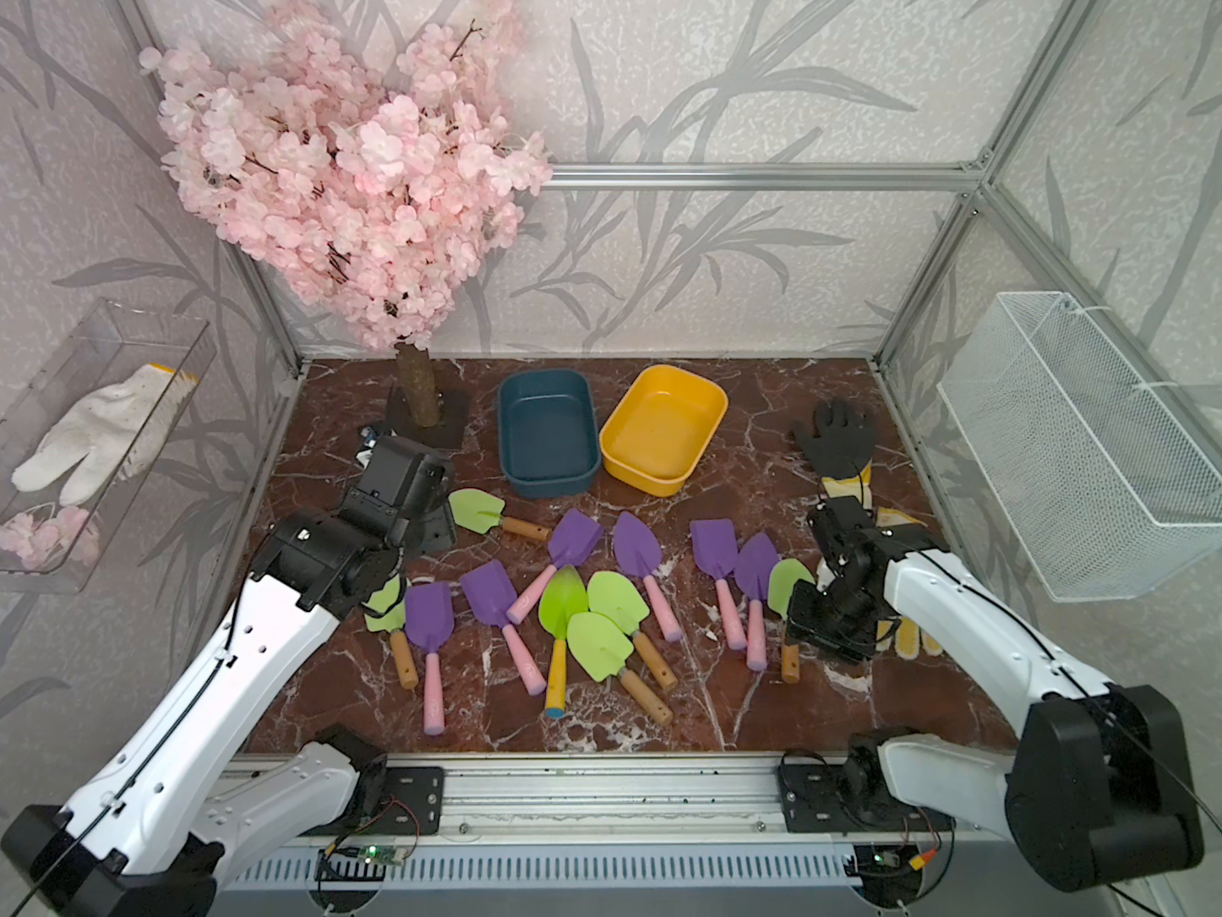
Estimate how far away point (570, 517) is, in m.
0.989
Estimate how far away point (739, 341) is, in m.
1.262
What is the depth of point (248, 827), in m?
0.497
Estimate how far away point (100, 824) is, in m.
0.376
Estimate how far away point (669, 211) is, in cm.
104.0
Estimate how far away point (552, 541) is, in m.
0.965
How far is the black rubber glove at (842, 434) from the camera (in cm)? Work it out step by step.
Edges: (810, 422), (873, 446)
Physical size ≈ 11.3 cm
Size in the image = √((873 − 810)² + (446 − 422)²) = 67 px
Focal length ≈ 620 px
Distance = focal length × physical size ÷ size in the image = 620 × 11.3 ÷ 67 = 104.6 cm
